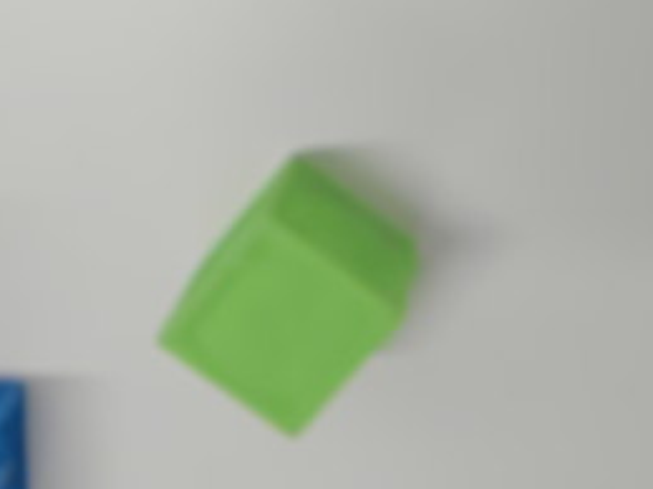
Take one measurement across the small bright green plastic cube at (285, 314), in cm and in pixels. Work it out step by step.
Real size ≈ 7.4 cm
Endpoints: (229, 392), (364, 206)
Size in the image = √((364 - 229)² + (392 - 206)²) = 230 px
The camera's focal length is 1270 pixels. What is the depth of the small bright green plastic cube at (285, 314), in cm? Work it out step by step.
Depth = focal length × real size / size in the image = 1270 × 7.4 / 230 = 40.9 cm
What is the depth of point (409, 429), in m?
0.455
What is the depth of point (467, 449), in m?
0.457
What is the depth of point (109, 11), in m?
0.416
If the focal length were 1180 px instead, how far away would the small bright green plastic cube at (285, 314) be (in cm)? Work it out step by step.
Depth = focal length × real size / size in the image = 1180 × 7.4 / 230 = 38.0 cm
